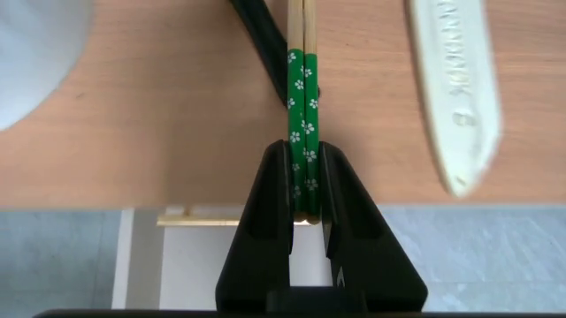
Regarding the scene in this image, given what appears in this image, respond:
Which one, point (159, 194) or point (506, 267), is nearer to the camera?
point (159, 194)

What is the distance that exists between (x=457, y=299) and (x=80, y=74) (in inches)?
43.93

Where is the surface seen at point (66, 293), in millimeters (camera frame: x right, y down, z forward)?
(-630, 400, 839)

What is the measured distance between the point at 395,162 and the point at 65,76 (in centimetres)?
21.9

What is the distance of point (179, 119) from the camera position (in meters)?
0.189

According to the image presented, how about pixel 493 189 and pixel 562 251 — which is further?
pixel 562 251

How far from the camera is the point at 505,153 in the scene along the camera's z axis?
211 millimetres

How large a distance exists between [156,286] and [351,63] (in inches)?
19.15

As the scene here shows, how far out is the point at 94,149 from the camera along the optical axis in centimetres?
17.9

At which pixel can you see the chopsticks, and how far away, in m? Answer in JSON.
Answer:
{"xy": [301, 79], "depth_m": 0.146}

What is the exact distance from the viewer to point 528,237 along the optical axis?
0.953 metres

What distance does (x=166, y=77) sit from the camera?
0.194 meters

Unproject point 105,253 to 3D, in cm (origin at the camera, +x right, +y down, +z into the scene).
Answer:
(-53.0, 29.1, 86.3)

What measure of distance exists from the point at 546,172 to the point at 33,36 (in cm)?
33.6

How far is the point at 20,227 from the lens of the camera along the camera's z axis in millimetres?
870

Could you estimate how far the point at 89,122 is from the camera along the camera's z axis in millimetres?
183

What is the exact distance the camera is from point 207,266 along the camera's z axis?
1.786ft

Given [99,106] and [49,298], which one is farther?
[49,298]

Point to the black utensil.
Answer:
[256,35]
